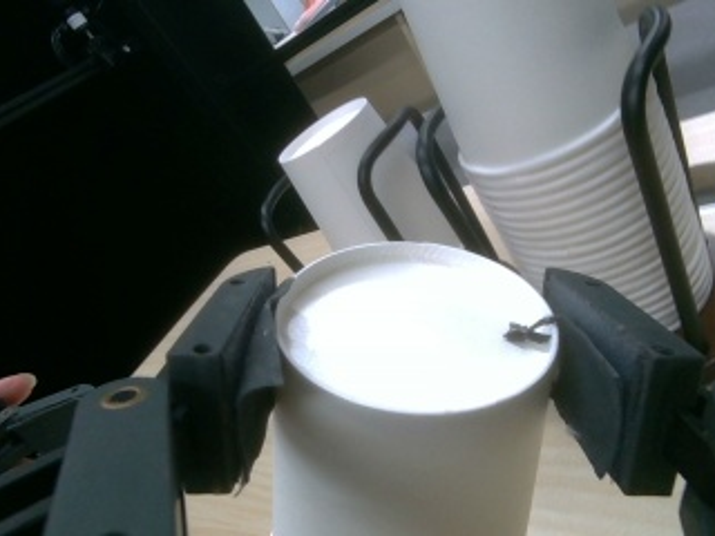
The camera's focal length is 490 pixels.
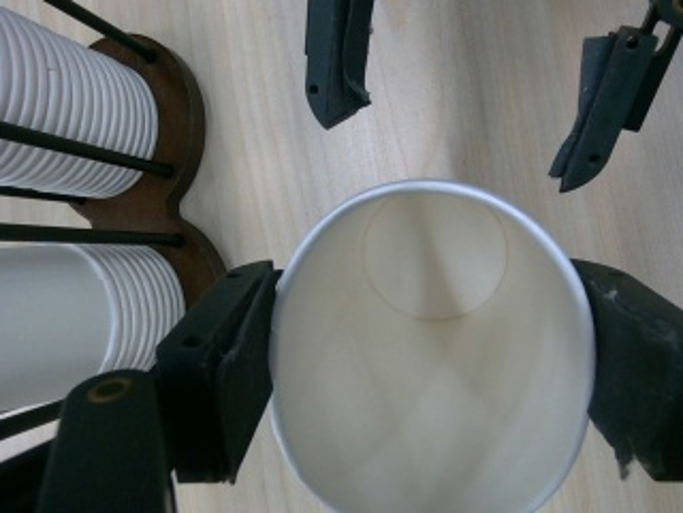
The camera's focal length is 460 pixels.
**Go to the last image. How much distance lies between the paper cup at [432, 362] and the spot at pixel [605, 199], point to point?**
10.7 cm

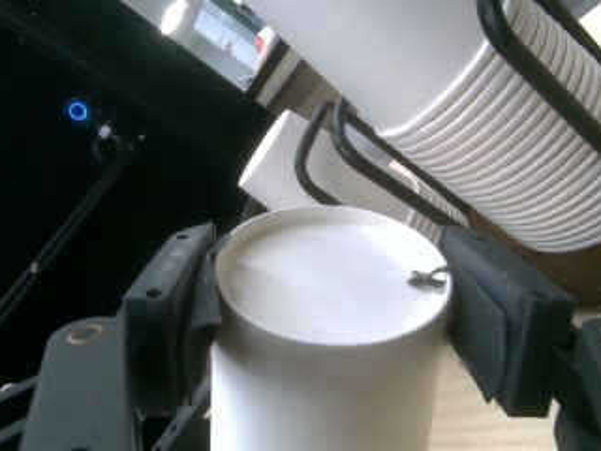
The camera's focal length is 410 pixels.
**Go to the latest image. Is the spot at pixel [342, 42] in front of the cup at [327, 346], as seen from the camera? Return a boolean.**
false

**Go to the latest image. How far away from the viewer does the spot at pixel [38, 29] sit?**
116.0 cm

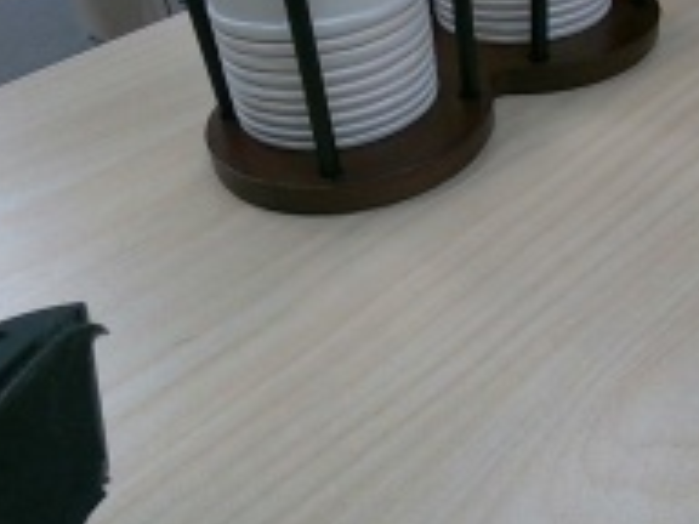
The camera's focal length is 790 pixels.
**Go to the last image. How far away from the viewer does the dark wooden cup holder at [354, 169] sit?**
26.0 cm

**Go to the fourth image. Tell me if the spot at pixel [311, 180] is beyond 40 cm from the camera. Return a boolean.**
false

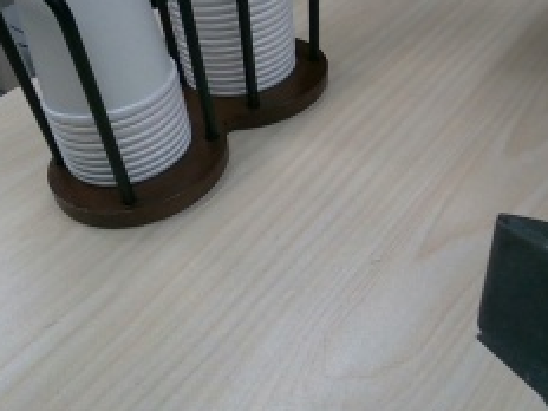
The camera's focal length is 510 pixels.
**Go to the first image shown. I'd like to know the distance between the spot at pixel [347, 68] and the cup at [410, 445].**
200.7 cm

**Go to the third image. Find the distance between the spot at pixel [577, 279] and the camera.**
17.9 cm

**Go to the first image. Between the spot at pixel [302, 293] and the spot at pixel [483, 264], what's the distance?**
4.4 cm

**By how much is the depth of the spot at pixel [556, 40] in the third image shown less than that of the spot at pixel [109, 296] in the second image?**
5.6 cm

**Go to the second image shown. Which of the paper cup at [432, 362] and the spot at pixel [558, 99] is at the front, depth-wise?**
the paper cup at [432, 362]

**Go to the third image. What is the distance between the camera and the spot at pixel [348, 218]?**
12.5 cm

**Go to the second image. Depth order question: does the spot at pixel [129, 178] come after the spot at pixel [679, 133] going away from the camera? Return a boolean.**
true

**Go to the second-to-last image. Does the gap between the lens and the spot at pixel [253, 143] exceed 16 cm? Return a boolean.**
true

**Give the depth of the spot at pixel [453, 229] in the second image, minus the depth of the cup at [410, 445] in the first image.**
8.1 cm

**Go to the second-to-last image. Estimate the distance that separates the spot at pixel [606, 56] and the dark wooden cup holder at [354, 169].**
11.6 cm

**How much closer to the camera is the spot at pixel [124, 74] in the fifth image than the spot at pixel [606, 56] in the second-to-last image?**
6.8 cm

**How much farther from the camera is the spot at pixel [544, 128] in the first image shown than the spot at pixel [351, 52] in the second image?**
2.5 cm

